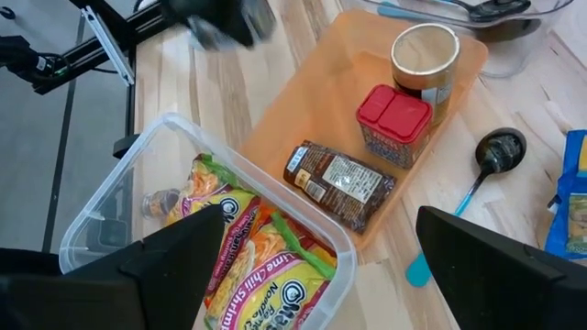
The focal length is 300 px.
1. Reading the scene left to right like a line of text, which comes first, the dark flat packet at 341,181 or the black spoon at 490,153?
the dark flat packet
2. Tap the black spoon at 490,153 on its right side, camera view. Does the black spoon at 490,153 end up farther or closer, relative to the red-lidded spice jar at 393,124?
closer
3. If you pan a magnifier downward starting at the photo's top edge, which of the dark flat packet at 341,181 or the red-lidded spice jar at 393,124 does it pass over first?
the red-lidded spice jar
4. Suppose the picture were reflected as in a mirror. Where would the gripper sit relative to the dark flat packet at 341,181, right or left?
right
